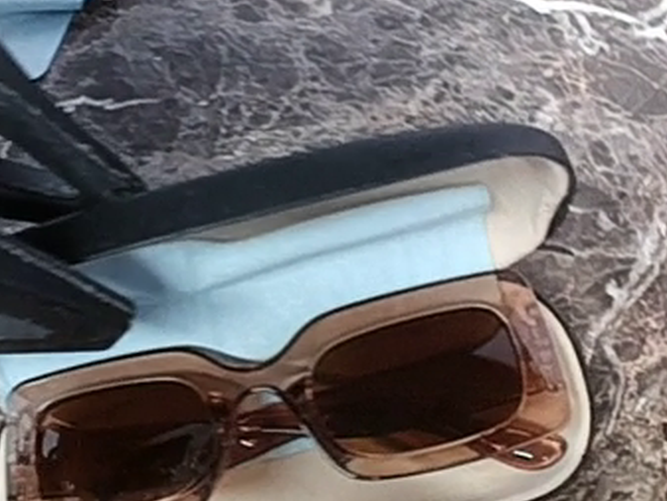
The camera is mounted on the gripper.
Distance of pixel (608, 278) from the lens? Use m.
Looks like 0.192 m.
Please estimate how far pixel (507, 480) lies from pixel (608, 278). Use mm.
That's roughly 74 mm.
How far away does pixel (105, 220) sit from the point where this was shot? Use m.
Somewhere near 0.129 m.
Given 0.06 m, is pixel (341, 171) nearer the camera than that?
No
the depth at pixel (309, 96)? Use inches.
I'd estimate 9.2 in.
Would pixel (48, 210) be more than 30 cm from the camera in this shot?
No
